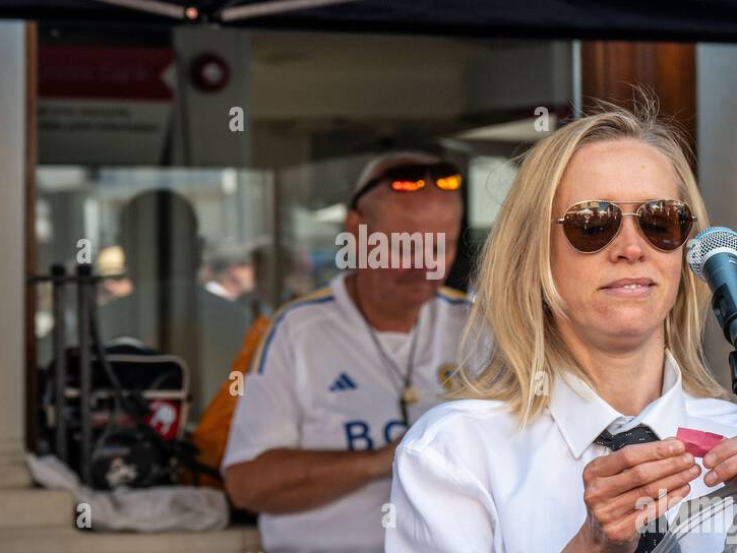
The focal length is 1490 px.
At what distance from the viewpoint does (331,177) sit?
10165 mm

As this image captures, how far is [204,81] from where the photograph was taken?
31.9 feet

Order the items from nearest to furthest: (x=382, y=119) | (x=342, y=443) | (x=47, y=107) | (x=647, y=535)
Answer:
(x=647, y=535), (x=342, y=443), (x=47, y=107), (x=382, y=119)

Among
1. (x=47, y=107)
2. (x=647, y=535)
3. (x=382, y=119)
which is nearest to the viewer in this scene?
(x=647, y=535)

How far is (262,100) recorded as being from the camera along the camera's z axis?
33.9 ft

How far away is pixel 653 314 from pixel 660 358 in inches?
7.0

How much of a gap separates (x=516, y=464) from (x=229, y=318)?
7014 millimetres

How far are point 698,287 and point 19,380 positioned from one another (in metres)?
3.39

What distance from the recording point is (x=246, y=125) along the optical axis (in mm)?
10258

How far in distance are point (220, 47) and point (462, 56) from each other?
1.67 m

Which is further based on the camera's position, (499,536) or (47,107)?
(47,107)

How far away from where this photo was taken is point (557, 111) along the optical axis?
8696 millimetres

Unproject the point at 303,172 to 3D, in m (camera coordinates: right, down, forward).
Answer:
(-0.45, -0.72, 10.31)

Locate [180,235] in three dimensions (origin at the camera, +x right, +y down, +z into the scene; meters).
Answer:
(-1.19, -0.26, 9.41)

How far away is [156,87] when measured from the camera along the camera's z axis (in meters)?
9.41

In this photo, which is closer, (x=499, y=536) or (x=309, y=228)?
(x=499, y=536)

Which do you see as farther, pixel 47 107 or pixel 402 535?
pixel 47 107

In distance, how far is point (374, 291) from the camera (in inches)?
176

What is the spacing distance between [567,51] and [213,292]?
2.96m

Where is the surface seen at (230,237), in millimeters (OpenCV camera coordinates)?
(-899, -254, 9691)

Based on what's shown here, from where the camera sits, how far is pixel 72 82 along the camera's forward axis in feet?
29.1

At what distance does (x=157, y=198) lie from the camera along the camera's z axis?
372 inches

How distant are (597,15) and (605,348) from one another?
2175mm
